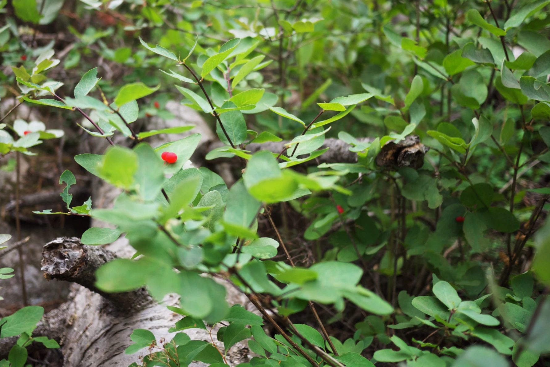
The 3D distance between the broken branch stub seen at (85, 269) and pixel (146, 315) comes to 2.8 inches.
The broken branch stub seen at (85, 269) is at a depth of 10.8 inches.
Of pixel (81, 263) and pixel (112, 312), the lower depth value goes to pixel (81, 263).
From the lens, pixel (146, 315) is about 12.6 inches away.
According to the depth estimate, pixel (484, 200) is 12.1 inches from the camera.
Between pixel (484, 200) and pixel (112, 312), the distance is 10.8 inches.
